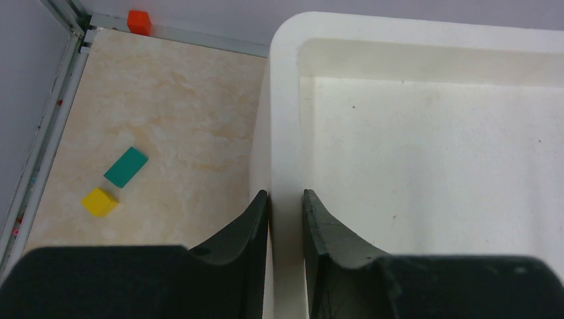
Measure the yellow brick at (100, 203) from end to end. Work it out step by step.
True size ≈ 3.1 cm
Endpoints: (90, 193), (109, 211)
Size in pixels = sqrt((109 - 90)^2 + (211 - 193)^2) = 26 px
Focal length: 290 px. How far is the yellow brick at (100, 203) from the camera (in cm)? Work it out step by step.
Depth = focal length * true size / size in pixels = 290 * 3.1 / 26 = 34.6 cm
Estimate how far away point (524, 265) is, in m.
0.032
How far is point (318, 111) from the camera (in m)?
0.178
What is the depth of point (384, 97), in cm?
18.5
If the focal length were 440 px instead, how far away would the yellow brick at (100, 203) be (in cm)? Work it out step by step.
Depth = focal length * true size / size in pixels = 440 * 3.1 / 26 = 52.5 cm
